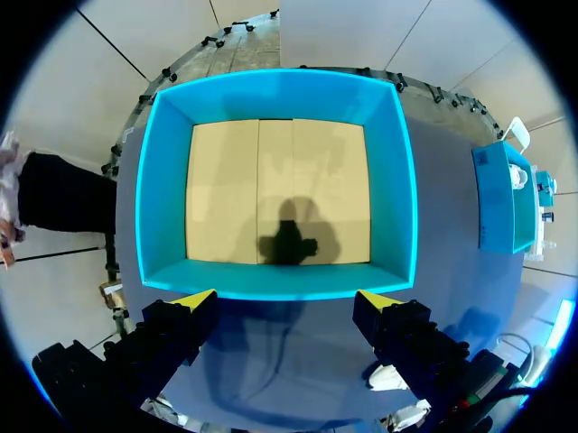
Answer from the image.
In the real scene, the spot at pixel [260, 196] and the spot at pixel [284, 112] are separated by 16.5 centimeters, point to point.
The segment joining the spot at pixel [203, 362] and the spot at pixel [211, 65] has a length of 192.0 centimeters.
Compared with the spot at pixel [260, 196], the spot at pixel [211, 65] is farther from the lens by 79.7 centimeters.
